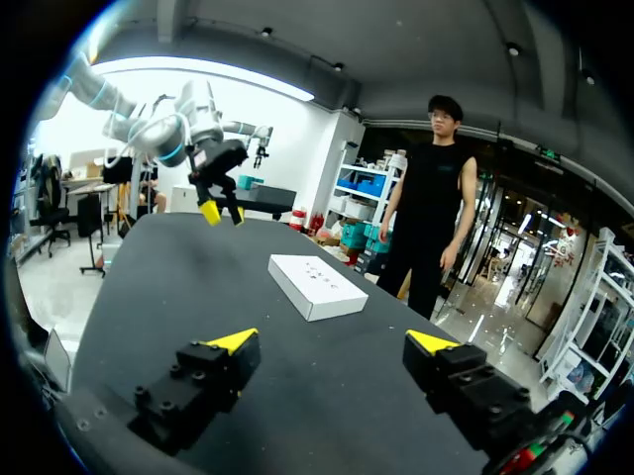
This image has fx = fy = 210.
The depth of point (296, 221) minus the depth of point (205, 162) comes out to 355 centimeters.
The depth of the box at (317, 284) minus the depth of point (254, 424) comes out to 27 centimeters.
The depth of point (258, 115) minus the depth of point (345, 332) comes out to 226 centimeters.
From where the picture was taken, point (497, 219) is about 342 centimeters away.
Point (304, 155) sits 345 centimeters from the camera.
The distance separating the box at (317, 284) and point (258, 115) is roughly 336 centimeters.
